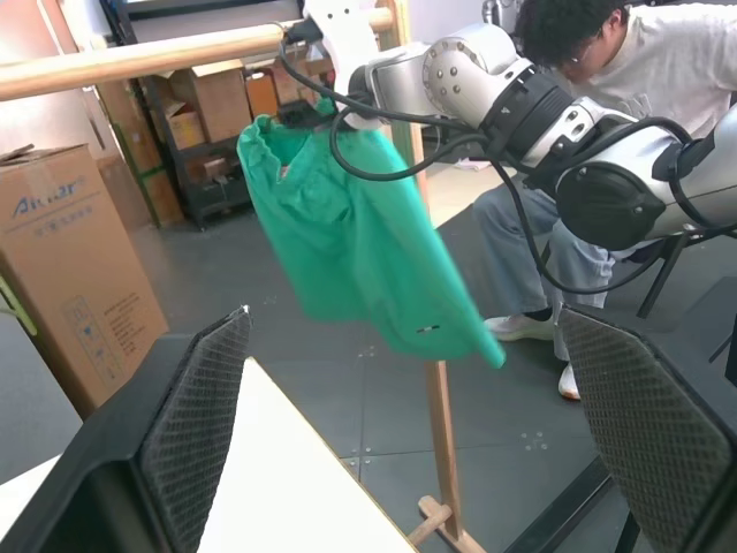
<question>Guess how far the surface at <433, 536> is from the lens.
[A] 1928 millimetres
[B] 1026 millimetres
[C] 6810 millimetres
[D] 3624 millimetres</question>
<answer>B</answer>
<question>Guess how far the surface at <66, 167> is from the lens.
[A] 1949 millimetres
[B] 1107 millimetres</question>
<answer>B</answer>
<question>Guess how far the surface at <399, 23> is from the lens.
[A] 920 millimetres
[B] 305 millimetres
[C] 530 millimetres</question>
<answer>C</answer>
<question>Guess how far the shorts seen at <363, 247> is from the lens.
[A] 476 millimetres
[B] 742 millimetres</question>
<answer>A</answer>
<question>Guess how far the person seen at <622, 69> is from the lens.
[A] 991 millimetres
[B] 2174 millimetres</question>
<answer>A</answer>
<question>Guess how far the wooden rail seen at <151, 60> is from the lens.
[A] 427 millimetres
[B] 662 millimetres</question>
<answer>A</answer>
